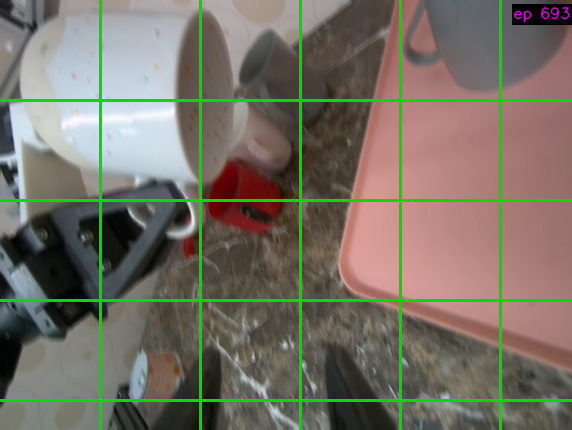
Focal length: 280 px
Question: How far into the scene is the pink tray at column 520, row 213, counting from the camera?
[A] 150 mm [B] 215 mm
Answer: [B] 215 mm

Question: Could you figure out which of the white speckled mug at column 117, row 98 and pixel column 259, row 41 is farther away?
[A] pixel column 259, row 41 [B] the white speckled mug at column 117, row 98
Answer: [A] pixel column 259, row 41

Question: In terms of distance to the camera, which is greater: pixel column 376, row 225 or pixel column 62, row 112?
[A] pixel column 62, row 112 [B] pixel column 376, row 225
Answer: [B] pixel column 376, row 225

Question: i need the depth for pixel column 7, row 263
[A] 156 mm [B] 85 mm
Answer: [A] 156 mm

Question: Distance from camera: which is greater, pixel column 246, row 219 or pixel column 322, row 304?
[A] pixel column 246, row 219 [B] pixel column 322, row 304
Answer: [A] pixel column 246, row 219

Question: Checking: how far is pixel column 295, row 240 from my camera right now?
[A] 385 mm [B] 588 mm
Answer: [A] 385 mm

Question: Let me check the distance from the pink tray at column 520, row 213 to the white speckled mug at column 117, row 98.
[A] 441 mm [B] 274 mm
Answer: [B] 274 mm

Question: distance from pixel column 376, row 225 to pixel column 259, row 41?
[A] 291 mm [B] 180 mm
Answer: [A] 291 mm

